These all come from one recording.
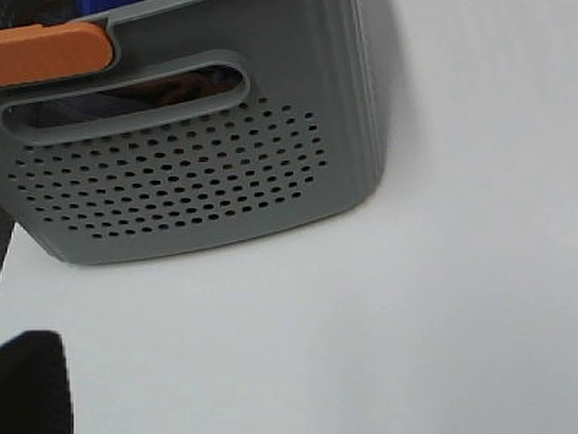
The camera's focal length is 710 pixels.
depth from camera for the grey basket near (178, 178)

Approximately 40.4 cm

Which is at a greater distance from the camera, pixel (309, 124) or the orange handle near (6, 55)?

Pixel (309, 124)

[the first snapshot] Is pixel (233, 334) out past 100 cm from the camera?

No

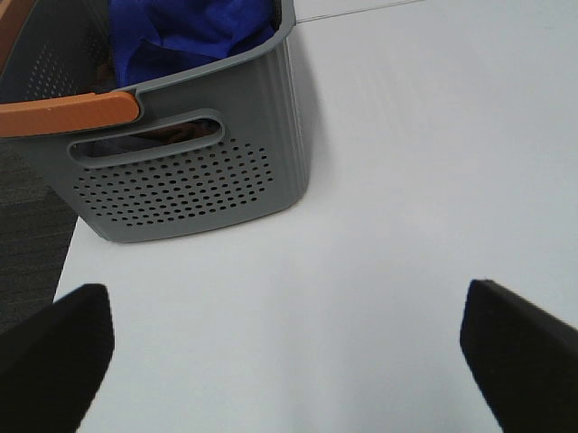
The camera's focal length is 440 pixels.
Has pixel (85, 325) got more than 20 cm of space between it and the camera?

No

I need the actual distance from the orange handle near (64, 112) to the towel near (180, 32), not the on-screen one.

Approximately 30.7 cm

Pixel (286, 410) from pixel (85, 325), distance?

Approximately 27.6 cm

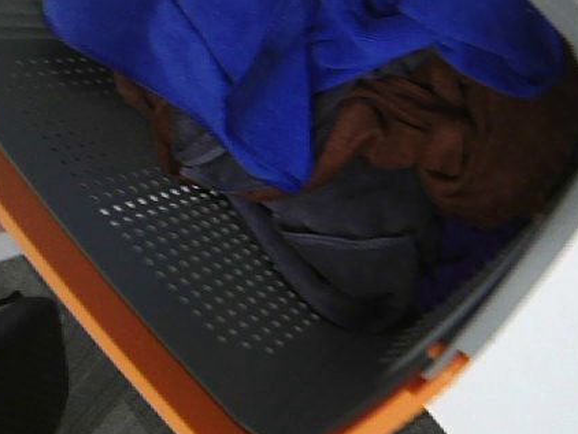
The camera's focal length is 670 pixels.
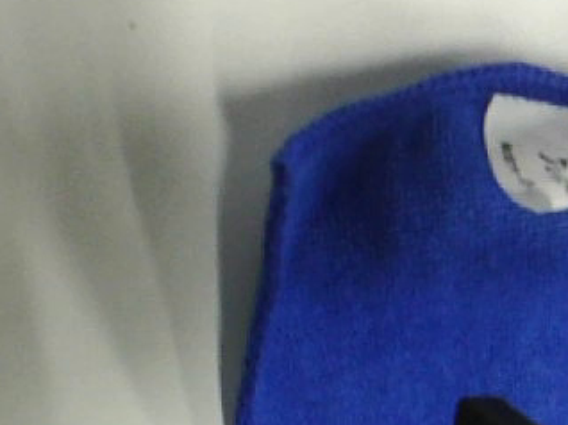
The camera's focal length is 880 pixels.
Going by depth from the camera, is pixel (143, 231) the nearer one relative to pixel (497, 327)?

Yes

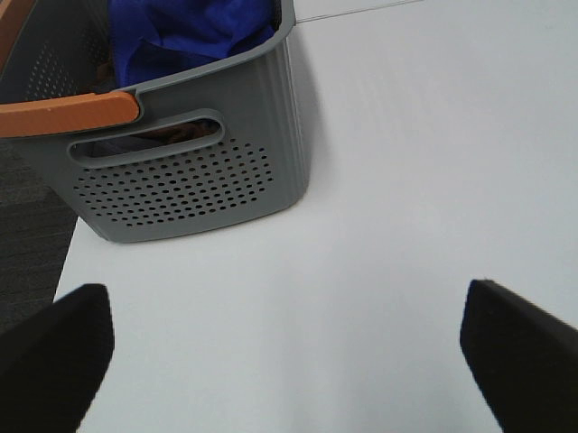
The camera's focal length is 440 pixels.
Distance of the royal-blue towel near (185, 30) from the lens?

Approximately 57.2 cm

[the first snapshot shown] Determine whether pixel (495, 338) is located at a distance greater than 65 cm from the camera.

No

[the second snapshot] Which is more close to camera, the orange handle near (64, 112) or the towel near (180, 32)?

The orange handle

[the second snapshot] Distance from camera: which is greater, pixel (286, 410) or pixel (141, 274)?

Pixel (141, 274)

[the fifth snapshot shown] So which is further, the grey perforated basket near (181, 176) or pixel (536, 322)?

The grey perforated basket near (181, 176)

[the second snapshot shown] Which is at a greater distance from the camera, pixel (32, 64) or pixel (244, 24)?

Pixel (244, 24)

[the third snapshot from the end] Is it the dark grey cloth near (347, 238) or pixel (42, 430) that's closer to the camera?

Pixel (42, 430)

